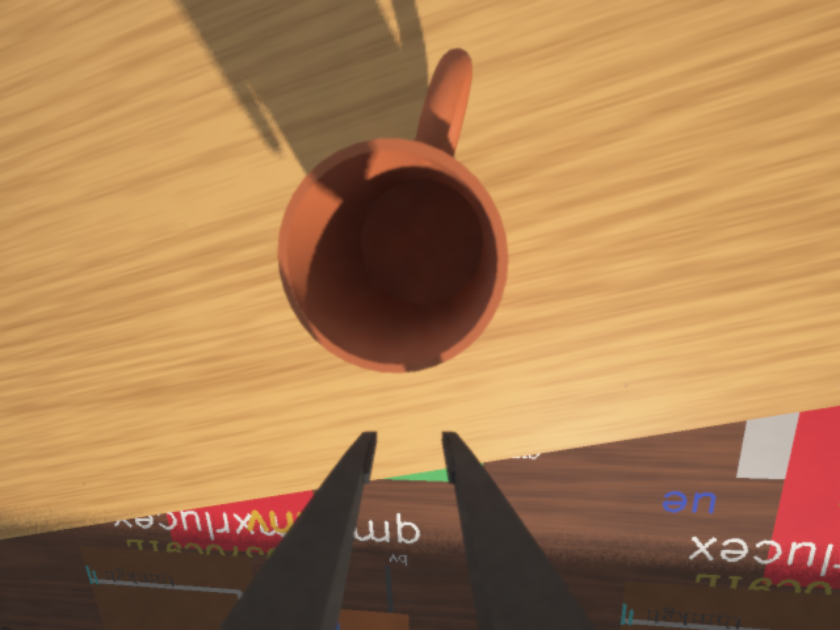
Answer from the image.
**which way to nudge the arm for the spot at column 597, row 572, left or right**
right

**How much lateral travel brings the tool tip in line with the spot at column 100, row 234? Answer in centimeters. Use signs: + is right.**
-17.9

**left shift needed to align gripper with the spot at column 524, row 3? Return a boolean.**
false

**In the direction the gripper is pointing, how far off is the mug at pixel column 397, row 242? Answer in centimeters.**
7.2

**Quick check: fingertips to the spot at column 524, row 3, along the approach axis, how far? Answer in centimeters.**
5.7

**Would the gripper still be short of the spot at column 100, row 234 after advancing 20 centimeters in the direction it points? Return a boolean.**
false

